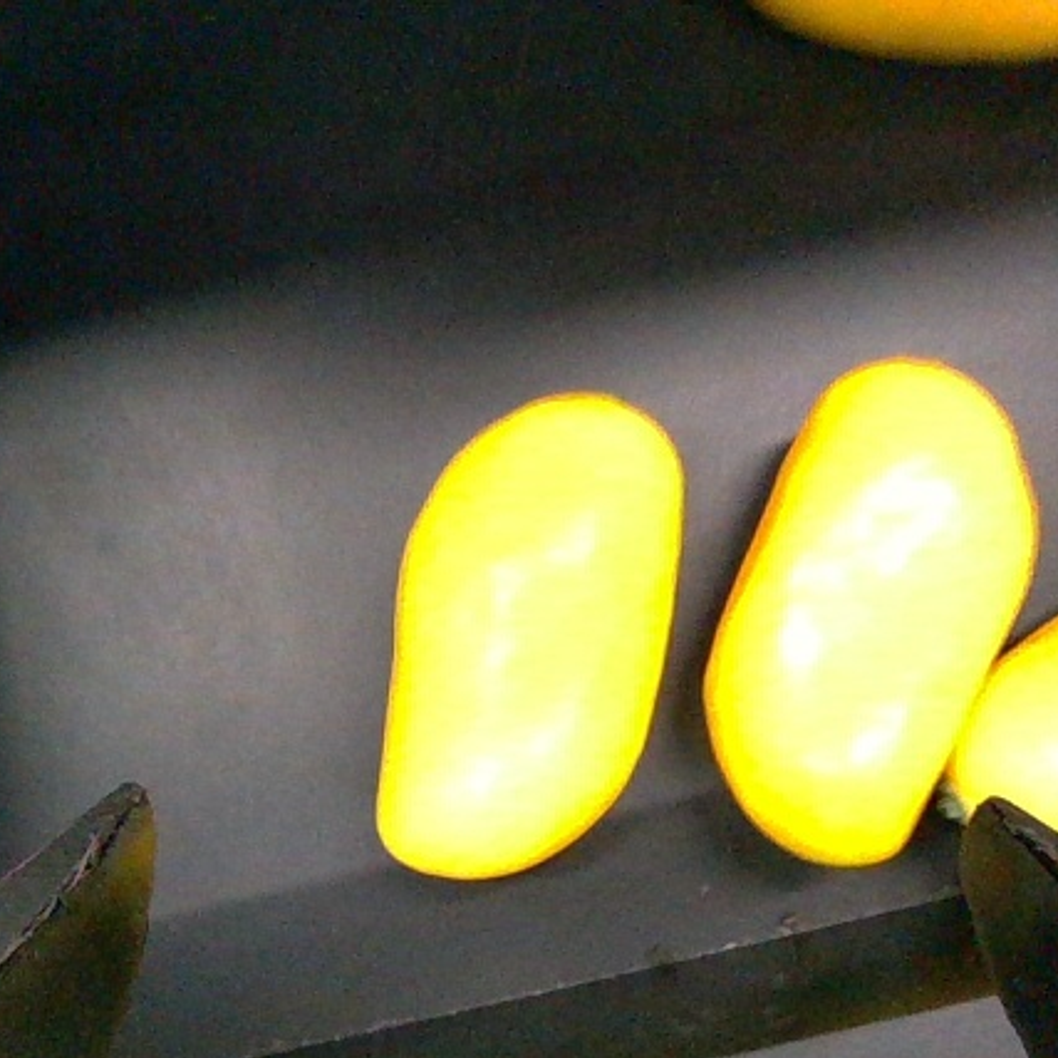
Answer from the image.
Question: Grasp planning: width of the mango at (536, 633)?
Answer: 5.4 cm

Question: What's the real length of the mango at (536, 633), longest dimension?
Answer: 9.4 cm

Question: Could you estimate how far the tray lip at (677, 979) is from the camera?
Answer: 19.7 cm

